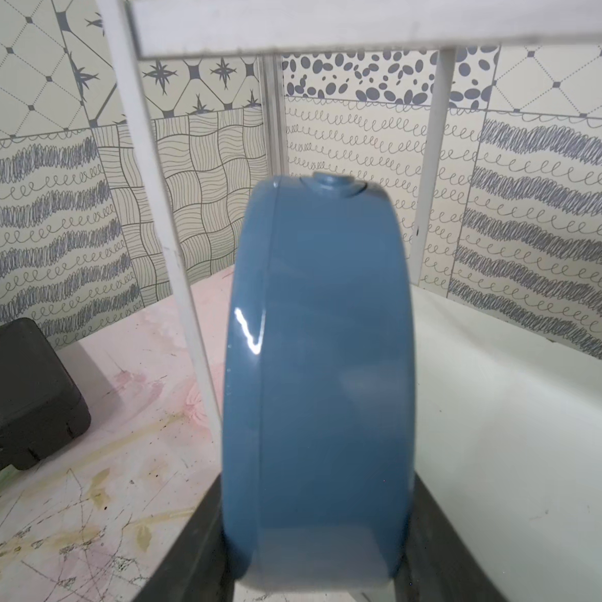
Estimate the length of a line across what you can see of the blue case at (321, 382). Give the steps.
Actual size ≈ 3.7 cm
Endpoints: (225, 380), (415, 384)
Apparent size = √((415 - 225)² + (384 - 380)²) = 190 px
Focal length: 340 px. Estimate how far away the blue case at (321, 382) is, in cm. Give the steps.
Depth = focal length × actual size / apparent size = 340 × 3.7 / 190 = 6.6 cm
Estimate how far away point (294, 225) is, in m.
0.078
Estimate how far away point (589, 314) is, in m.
0.447
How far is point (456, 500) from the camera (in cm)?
15.4
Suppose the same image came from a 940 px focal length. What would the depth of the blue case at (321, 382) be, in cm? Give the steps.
Depth = focal length × actual size / apparent size = 940 × 3.7 / 190 = 18.3 cm
